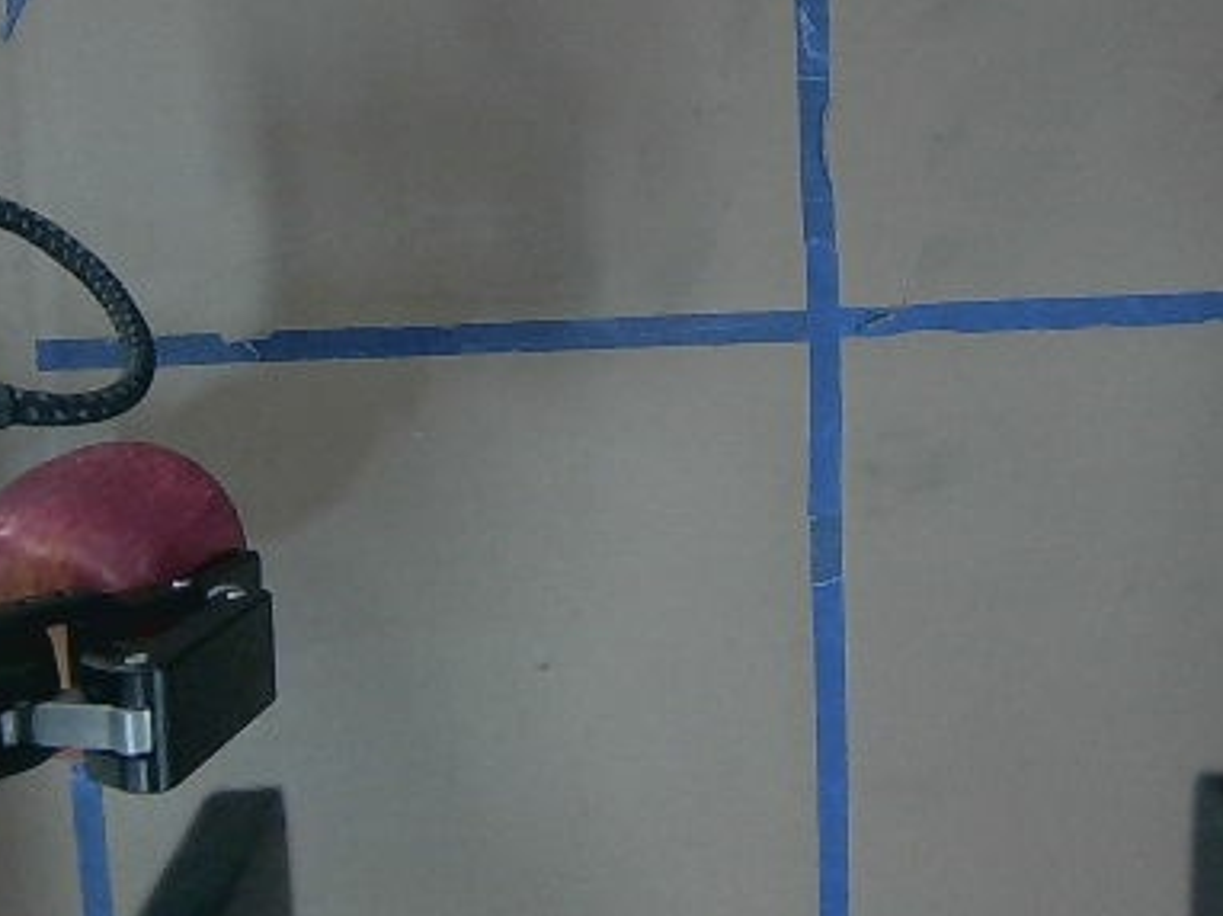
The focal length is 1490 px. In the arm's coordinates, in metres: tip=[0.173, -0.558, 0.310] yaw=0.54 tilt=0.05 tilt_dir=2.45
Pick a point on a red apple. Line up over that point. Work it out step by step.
Red apple: at (113, 517)
Where the gripper would land: (679, 398)
Error right in the picture ≈ -0.144 m
Error up in the picture ≈ -0.012 m
Picture right, in the arm's axes = (cos(yaw), sin(yaw)) = (cos(0.54), sin(0.54)) = (0.858, 0.514)
Picture up, in the arm's axes = (-sin(yaw), cos(yaw)) = (-0.514, 0.858)
Move = error right * picture right + error up * picture up = -0.144 * (0.858, 0.514) + (-0.012) * (-0.514, 0.858) = (-0.117, -0.084) m
Target = tip + move = (0.173, -0.558) + (-0.117, -0.084) = (0.056, -0.642) m
Length of the move = sqrt((-0.117)^2 + (-0.084)^2) = 0.144 m
Lined up before moving (within 0.02 m)? 0.144 >= 0.02, so no
